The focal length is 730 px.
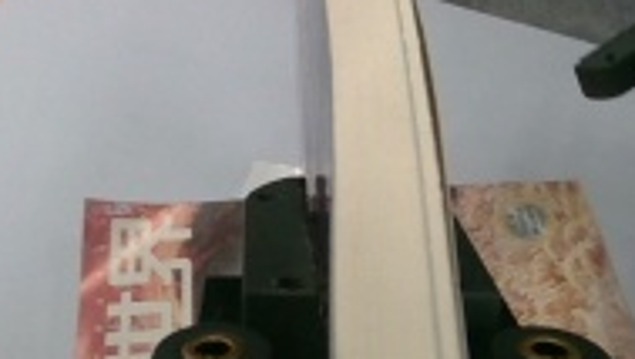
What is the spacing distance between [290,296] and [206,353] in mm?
12

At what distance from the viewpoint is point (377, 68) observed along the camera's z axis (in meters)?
0.085

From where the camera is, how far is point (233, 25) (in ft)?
1.637

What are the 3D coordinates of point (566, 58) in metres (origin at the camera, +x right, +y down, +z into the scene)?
(0.160, -0.077, 0.487)

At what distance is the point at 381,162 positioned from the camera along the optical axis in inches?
3.05

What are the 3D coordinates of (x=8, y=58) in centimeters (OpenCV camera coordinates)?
(-20.1, -7.8, 47.4)

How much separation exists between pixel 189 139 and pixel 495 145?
0.181m

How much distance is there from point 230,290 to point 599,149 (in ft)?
1.289

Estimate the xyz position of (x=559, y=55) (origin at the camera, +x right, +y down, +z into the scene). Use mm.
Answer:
(157, -80, 490)

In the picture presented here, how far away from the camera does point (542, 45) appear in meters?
0.494

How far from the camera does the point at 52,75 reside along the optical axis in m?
0.466

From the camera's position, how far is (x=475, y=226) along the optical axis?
0.372 m

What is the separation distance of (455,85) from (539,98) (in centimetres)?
5.2

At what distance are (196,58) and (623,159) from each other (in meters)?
0.269

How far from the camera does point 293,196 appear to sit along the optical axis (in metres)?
0.116

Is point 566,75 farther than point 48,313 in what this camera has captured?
Yes

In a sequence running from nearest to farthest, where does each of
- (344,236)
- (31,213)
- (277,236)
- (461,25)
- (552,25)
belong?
(344,236) < (277,236) < (31,213) < (461,25) < (552,25)

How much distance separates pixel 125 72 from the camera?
1.541ft

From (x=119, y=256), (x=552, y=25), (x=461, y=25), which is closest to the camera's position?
(x=119, y=256)

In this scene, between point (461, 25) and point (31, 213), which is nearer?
point (31, 213)

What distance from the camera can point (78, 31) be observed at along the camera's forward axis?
492 millimetres

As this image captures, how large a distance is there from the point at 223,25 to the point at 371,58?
428mm
